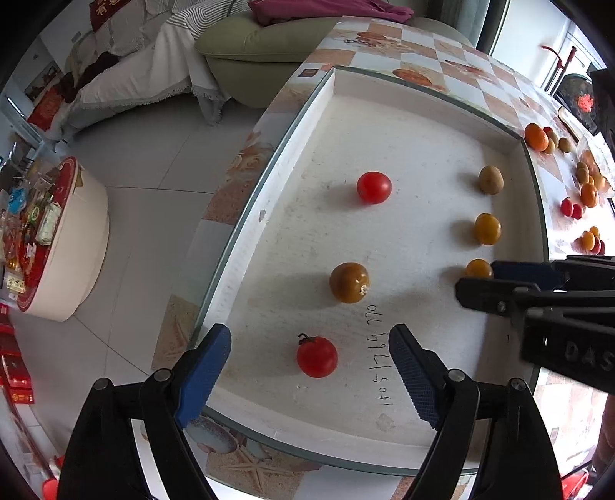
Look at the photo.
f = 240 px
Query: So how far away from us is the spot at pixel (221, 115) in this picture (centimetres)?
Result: Approximately 98.2 centimetres
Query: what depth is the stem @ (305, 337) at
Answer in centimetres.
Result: Approximately 12.6 centimetres
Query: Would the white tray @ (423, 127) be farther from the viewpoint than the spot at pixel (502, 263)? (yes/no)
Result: Yes
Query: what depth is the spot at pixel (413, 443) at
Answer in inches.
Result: Approximately 4.2 inches
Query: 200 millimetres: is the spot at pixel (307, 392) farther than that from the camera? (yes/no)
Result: No
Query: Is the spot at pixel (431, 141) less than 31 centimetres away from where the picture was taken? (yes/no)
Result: Yes
